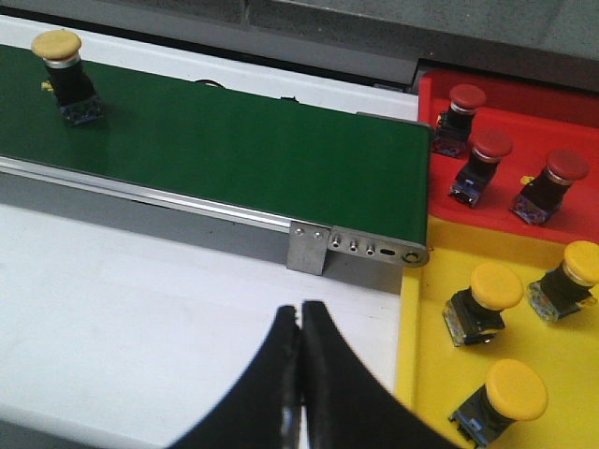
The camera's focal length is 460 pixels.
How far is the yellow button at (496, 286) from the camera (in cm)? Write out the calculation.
Real span: about 3.6 cm
Edge pixels: (471, 286), (521, 286)
Apparent span = 521 - 471 = 50 px
Depth = focal length * real span / apparent span = 460 * 3.6 / 50 = 33.1 cm
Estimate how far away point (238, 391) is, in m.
0.076
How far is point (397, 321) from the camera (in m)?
0.397
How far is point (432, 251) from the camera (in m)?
0.446
